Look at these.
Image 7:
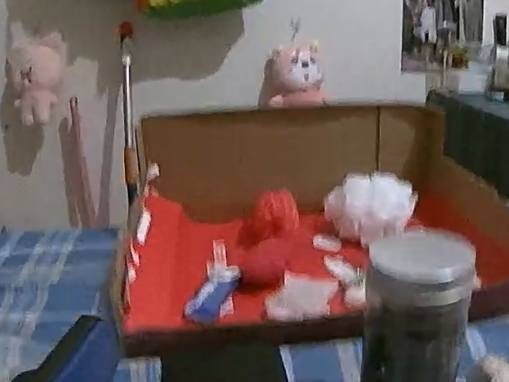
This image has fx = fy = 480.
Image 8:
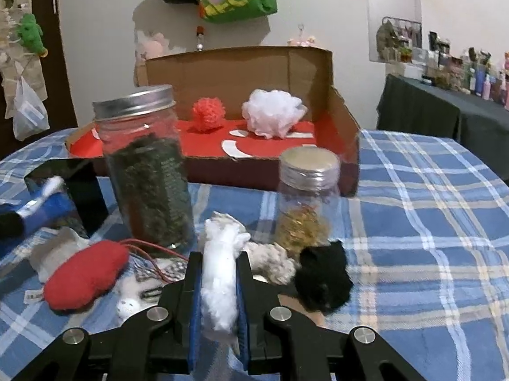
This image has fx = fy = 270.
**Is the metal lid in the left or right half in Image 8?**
left

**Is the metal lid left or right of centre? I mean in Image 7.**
right

